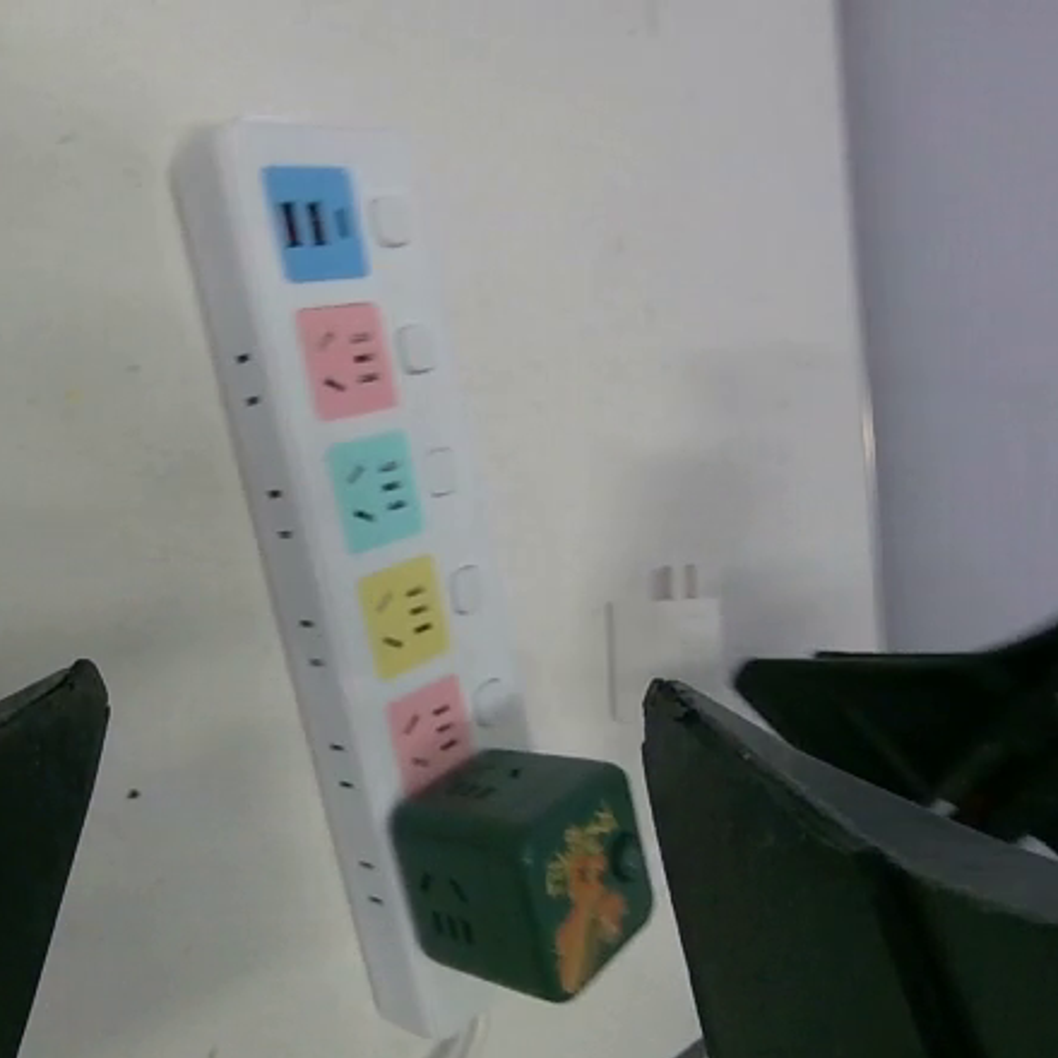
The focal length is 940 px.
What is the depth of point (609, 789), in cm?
28.5
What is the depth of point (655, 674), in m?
0.428
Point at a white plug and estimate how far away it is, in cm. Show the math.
Position in the image: (664, 626)
Endpoints: (610, 647), (722, 637)
Size in pixels = √((722 - 610)² + (647 - 637)²) = 112 px
Actual size ≈ 5.4 cm
Depth = focal length · actual size / size in pixels = 940 · 5.4 / 112 = 45.3 cm
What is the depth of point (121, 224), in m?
0.276
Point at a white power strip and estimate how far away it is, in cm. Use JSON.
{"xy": [306, 241], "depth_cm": 28.4}
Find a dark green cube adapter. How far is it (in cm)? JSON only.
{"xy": [525, 878], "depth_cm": 26.0}
